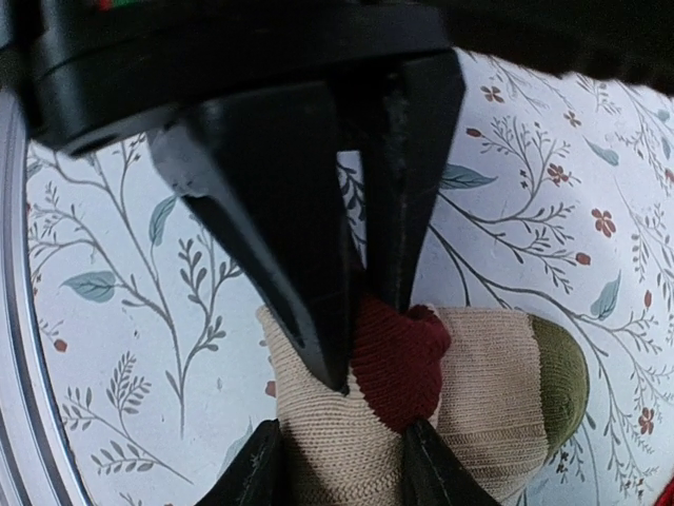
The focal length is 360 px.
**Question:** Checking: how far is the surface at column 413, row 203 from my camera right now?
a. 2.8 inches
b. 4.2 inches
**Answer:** a

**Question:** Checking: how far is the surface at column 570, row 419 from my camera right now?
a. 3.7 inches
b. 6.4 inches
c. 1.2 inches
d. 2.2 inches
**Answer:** a

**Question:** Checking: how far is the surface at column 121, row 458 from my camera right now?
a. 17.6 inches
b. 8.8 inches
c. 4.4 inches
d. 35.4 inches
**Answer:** c

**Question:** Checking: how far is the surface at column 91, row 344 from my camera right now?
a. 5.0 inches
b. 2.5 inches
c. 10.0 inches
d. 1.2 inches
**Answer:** a

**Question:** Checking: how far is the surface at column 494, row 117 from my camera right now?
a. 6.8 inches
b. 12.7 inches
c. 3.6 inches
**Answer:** a

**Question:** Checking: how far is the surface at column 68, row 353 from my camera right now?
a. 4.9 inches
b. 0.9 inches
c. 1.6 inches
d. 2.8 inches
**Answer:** a

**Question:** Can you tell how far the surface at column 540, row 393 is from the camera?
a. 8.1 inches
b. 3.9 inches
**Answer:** b

